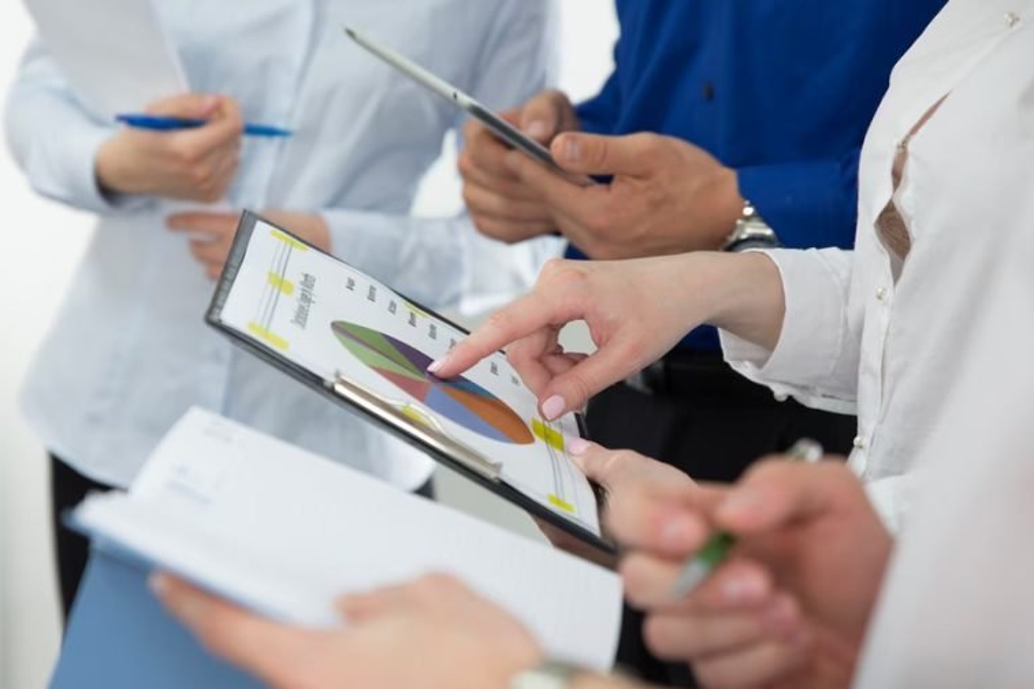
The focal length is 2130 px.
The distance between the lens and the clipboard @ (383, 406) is 1.21 metres.
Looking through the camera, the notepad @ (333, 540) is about 1.10 metres away.
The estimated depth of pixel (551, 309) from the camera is 1.39 metres.
